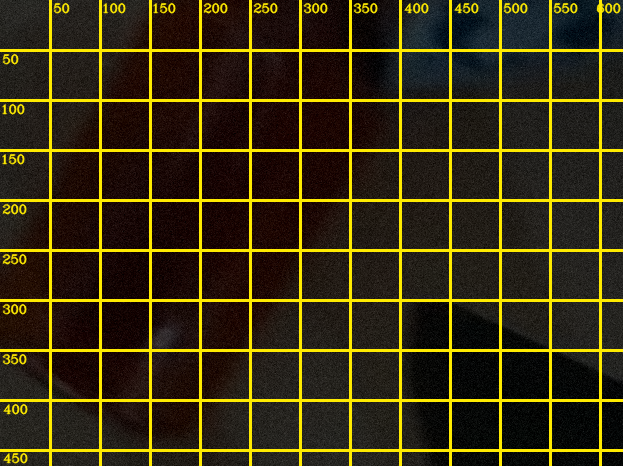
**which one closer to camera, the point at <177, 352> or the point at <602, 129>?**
The point at <177, 352>, by the look of it.

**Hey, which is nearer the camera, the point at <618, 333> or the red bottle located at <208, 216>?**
Going with the red bottle located at <208, 216>.

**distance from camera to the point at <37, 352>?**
I'd estimate 5.4 in.

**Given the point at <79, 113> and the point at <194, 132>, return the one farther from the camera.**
The point at <79, 113> is the more distant one.

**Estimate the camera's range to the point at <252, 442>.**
The point at <252, 442> sits about 7.3 in away.

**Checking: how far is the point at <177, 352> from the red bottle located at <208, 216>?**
Close to 0.9 in.

